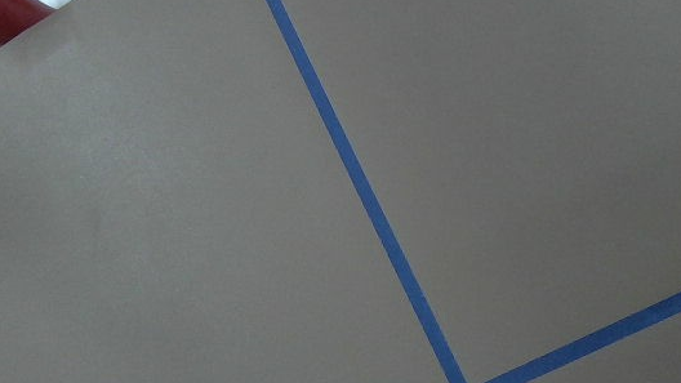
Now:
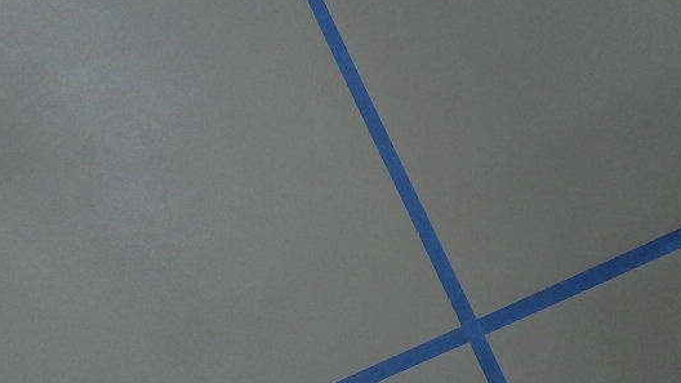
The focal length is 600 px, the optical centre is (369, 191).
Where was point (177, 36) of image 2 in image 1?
[179, 111]
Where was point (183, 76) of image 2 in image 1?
[185, 150]
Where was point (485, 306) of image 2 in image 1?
[477, 375]
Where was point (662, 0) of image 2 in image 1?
[641, 78]
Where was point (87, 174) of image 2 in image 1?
[92, 244]
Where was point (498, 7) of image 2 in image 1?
[485, 84]
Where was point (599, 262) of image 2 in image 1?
[587, 333]
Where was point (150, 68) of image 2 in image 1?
[153, 142]
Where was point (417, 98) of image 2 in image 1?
[409, 172]
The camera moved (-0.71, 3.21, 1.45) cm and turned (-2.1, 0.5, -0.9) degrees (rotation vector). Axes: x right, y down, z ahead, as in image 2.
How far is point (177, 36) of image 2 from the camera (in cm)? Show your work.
Same point in image 1: (179, 111)
Lens distortion: small
With the camera's turn undone = (179, 111) rotated by (2.1, -0.5, 0.9) degrees = (174, 85)
Parallax in y = 85 − 36 = 49 px
Pixels from centre = 85 − 191 = -106 px
Depth = (focal length × move down − pixels from centre × move ahead) / parallax = (600 × 3.21 − (-106) × 1.45) / 49 = (1926 − (-153.7)) / 49 = 2079.7 / 49 = 42.4 cm
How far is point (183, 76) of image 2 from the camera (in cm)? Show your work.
Same point in image 1: (185, 150)
Lens distortion: small
With the camera's turn undone = (185, 150) rotated by (2.1, -0.5, 0.9) degrees = (179, 125)
Parallax in y = 125 − 76 = 49 px
Pixels from centre = 125 − 191 = -66 px
Depth = (focal length × move down − pixels from centre × move ahead) / parallax = (600 × 3.21 − (-66) × 1.45) / 49 = (1926 − (-95.7)) / 49 = 2021.7 / 49 = 41.3 cm
